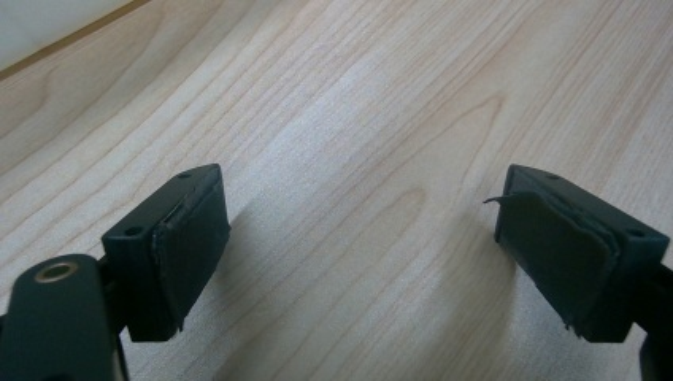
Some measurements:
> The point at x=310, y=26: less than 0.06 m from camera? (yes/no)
No
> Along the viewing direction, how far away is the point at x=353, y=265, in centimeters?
About 9.8 cm
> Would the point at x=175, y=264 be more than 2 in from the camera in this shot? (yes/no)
Yes
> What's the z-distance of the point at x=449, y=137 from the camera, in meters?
About 0.116 m
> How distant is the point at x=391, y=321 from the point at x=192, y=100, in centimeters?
About 9.8 cm
